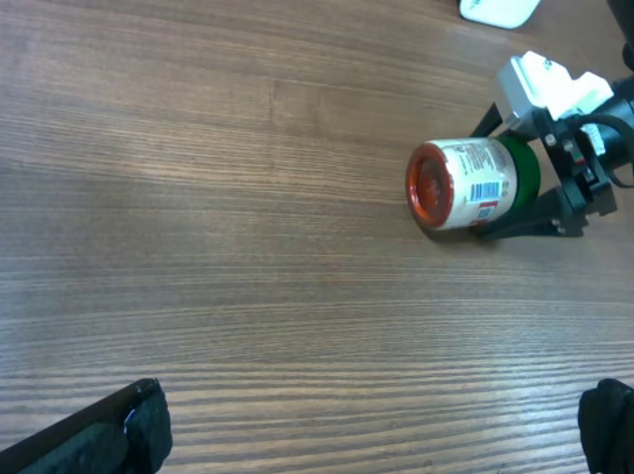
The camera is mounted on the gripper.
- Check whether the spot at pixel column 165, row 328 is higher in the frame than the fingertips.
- yes
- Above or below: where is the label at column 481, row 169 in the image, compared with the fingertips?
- above
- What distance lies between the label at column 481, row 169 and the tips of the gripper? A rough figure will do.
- ~24 cm
